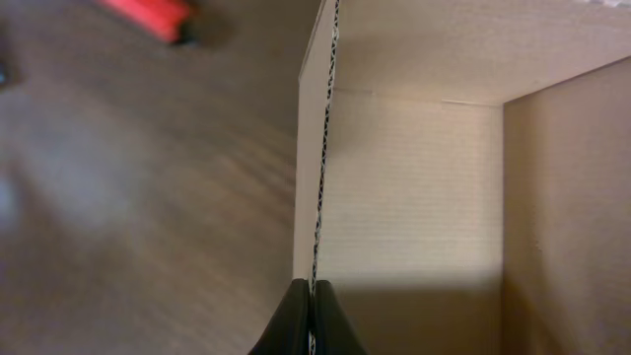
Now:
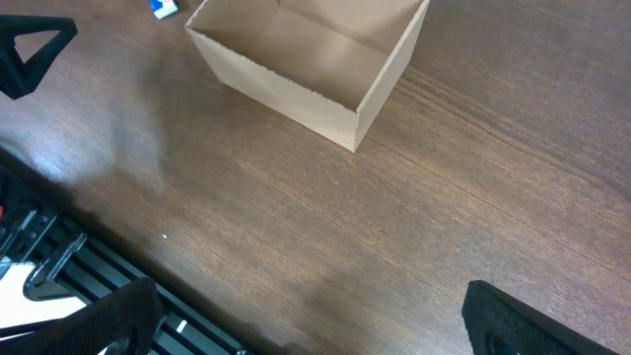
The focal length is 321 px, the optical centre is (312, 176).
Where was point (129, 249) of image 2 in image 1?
out of view
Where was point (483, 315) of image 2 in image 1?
on the gripper
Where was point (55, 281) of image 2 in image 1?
out of view
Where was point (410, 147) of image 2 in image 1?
out of view
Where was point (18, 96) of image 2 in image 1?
out of view
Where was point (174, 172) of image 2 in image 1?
out of view
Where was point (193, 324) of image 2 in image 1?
out of view
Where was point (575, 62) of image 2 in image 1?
out of view
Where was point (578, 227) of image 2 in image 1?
out of view
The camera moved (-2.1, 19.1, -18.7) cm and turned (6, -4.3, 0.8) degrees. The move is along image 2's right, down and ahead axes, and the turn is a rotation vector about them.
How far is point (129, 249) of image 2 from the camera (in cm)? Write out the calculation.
Match in image 1: out of view, so can't triangulate
Depth by eye ≈ 36.4 cm
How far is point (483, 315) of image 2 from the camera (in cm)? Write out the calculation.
Match in image 1: it moves with the camera, so can't triangulate
Depth by eye ≈ 8.4 cm
